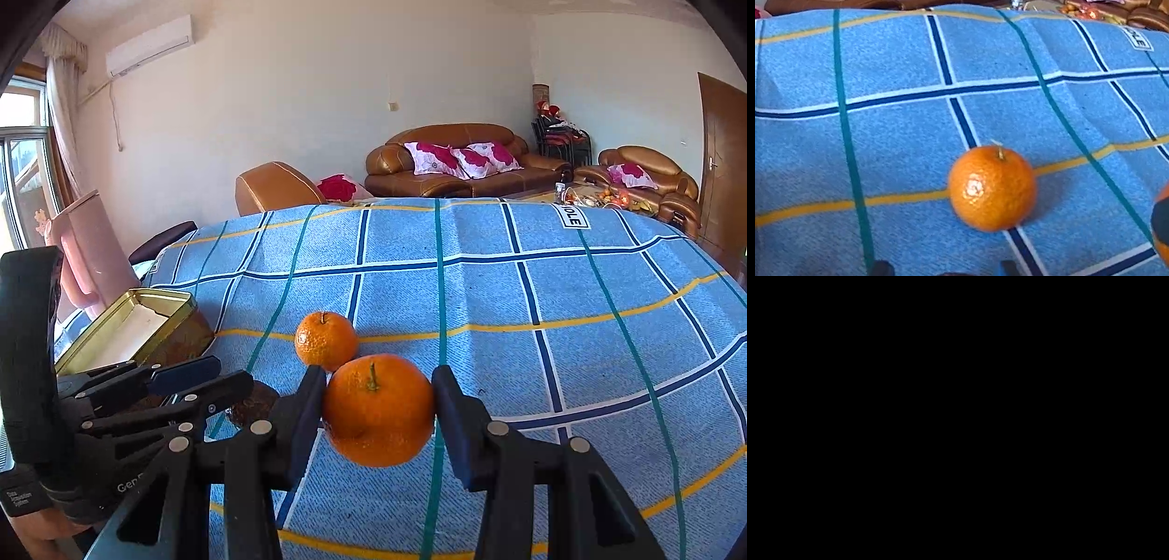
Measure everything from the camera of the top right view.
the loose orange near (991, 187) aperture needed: 0.05 m
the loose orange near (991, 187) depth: 0.16 m
